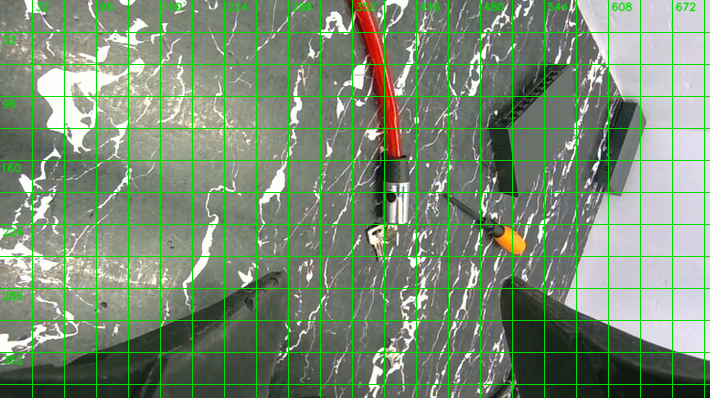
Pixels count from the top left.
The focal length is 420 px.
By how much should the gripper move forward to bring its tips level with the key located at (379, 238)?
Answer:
16.5 centimetres
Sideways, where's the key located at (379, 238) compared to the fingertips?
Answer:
1.6 centimetres left
